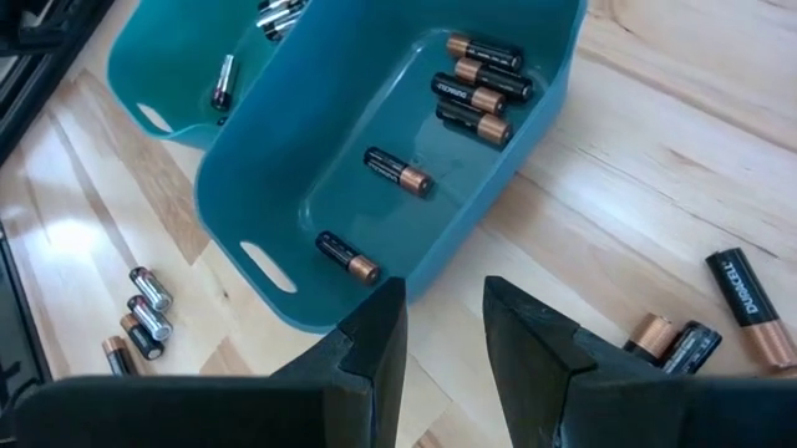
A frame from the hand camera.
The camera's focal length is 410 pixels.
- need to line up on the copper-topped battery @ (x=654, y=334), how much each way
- 0.101 m to the right and 0.051 m down should do it.
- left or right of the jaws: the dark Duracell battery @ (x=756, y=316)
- I'd say right.
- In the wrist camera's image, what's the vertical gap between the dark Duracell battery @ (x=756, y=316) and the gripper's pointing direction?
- A correction of 0.036 m down.
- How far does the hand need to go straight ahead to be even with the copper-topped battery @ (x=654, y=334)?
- 0.055 m forward.
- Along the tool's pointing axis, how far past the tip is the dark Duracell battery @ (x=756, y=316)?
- Still 0.046 m.
